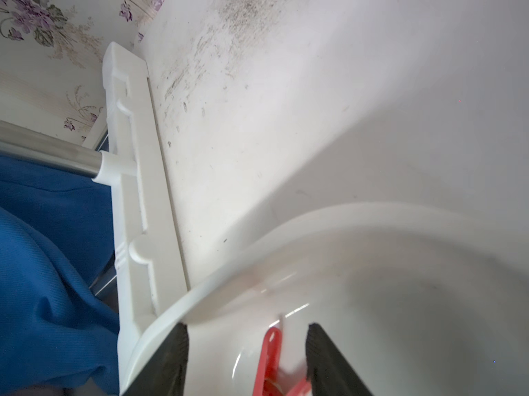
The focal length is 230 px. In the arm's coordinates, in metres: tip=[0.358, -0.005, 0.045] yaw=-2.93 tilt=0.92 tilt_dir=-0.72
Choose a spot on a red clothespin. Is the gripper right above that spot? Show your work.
Red clothespin: at (271, 371)
Where the gripper would land: (290, 319)
Gap right in the picture ≈ -0.012 m
Gap up in the picture ≈ -0.025 m
Picture right, in the arm's axes = (cos(yaw), sin(yaw)) = (cos(-2.93), sin(-2.93)) = (-0.978, -0.210)
Picture up, in the arm's axes = (-sin(yaw), cos(yaw)) = (0.210, -0.978)
Move = gap right × picture right + gap up × picture up = -0.012 × (-0.978, -0.210) + (-0.025) × (0.210, -0.978) = (0.006, 0.027) m
Target = tip + move = (0.358, -0.005) + (0.006, 0.027) = (0.364, 0.022) m
Distance to move = √(0.006² + 0.027²) = 0.028 m
Lined up (within 0.02 m)? 0.028 ≥ 0.02, so no
